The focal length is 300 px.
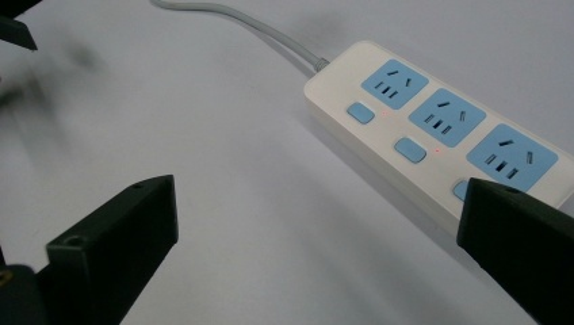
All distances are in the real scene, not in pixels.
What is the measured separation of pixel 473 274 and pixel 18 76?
0.525 m

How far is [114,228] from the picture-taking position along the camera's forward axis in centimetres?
6.5

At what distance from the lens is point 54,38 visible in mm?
397

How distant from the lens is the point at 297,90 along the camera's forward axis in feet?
0.842

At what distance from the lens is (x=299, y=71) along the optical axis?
26.6 centimetres

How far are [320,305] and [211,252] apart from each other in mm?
84

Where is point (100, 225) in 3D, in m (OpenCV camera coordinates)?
(-0.041, 0.014, 0.065)

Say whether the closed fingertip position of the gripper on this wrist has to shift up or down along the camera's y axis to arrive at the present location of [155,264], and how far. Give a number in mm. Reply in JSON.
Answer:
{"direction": "down", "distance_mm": 22}

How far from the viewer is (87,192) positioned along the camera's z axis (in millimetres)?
263

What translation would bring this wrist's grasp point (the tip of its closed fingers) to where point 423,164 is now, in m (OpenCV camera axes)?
(0.072, -0.005, 0.062)

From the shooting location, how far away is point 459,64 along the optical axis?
0.764 ft

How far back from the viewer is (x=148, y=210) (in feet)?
0.255

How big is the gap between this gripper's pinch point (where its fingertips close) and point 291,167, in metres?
0.113

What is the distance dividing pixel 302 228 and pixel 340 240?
0.088 feet

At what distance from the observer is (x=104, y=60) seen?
34.6 centimetres

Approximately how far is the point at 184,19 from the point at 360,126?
0.878 ft

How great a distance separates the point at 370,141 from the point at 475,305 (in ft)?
0.356

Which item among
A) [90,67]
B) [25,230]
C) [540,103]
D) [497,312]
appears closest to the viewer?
[497,312]

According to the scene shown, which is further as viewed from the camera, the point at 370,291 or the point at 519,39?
the point at 519,39

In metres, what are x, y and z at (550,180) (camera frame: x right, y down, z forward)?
(0.141, 0.010, 0.156)

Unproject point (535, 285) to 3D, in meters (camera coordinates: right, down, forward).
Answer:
(0.059, 0.029, 0.069)

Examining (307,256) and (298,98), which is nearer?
(307,256)

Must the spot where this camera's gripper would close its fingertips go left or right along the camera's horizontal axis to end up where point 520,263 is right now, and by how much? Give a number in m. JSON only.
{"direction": "right", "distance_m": 0.049}

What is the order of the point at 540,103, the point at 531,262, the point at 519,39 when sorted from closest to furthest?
the point at 531,262 < the point at 540,103 < the point at 519,39

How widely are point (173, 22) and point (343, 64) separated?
23.4cm

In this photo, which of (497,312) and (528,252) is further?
(497,312)

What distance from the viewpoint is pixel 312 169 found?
0.220 m
